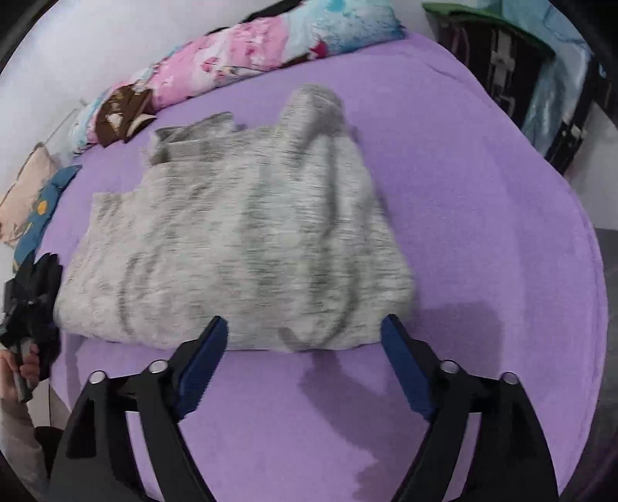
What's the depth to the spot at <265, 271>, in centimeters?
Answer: Somewhere near 15.4 centimeters.
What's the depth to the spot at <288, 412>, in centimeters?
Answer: Somewhere near 15.0 centimeters.
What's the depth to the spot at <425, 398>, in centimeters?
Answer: Somewhere near 6.1 centimeters.
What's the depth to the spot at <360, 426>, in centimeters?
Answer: Somewhere near 13.1 centimeters.
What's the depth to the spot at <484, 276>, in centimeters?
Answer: Somewhere near 14.0 centimeters.
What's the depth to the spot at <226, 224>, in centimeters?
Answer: Somewhere near 17.8 centimeters.
